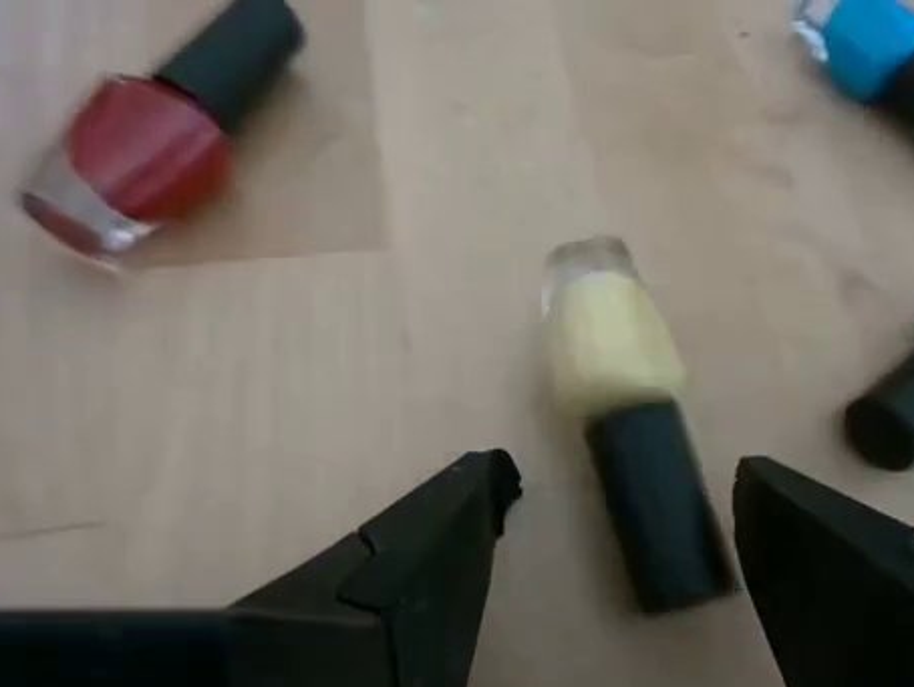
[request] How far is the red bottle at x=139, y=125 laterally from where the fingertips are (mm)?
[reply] Just about 83 millimetres to the left.
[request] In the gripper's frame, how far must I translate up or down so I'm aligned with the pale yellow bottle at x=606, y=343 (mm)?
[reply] It's 21 millimetres up in the gripper's frame.
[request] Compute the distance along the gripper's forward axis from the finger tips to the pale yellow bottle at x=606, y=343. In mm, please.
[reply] Roughly 7 millimetres ahead of the tips.
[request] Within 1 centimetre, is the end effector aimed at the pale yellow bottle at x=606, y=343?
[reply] No
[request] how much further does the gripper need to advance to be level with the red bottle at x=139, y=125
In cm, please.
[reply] 2.8 centimetres more.
